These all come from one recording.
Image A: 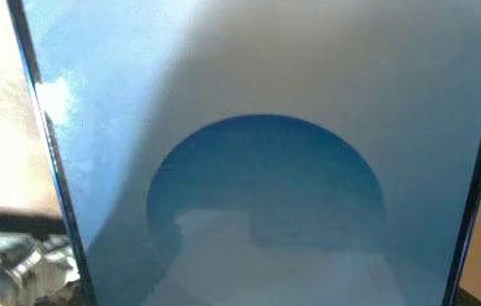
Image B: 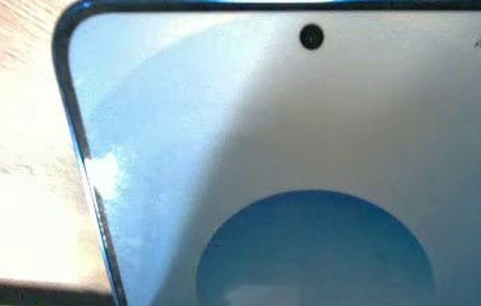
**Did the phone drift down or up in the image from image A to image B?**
Down

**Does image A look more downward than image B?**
Yes

